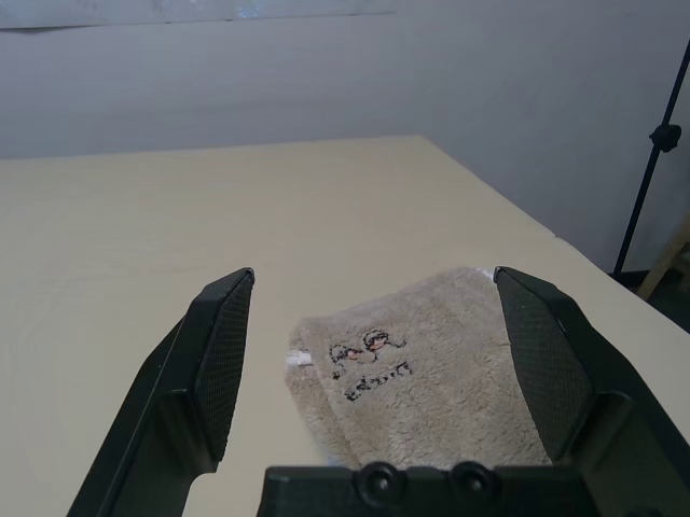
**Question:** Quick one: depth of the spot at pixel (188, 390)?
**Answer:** Approx. 7.8 centimetres

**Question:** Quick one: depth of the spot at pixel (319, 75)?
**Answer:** Approx. 96.0 centimetres

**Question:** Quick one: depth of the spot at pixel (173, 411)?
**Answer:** Approx. 7.9 centimetres

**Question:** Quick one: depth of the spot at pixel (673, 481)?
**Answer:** Approx. 6.5 centimetres

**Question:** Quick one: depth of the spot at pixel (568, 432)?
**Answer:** Approx. 8.4 centimetres

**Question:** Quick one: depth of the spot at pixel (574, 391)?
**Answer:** Approx. 8.3 centimetres

